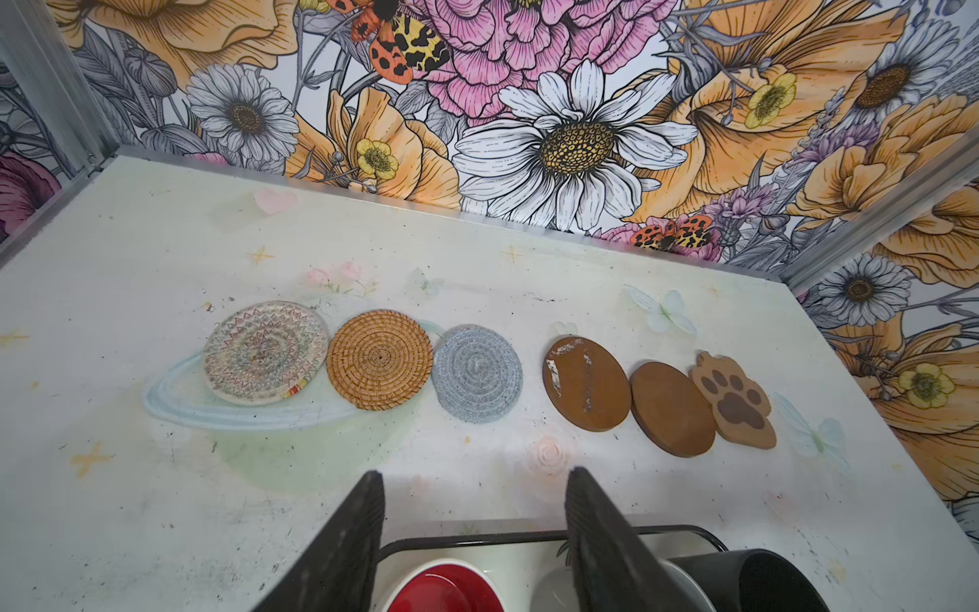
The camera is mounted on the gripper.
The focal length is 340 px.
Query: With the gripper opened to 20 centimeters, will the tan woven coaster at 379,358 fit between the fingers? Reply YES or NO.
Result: YES
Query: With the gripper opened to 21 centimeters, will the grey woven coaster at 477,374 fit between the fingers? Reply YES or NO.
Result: YES
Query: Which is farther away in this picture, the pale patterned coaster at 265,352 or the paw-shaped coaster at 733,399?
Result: the paw-shaped coaster
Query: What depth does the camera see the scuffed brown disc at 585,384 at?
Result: approx. 0.40 meters
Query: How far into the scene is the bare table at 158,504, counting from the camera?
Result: approx. 0.26 meters
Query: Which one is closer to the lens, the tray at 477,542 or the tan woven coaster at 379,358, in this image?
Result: the tray
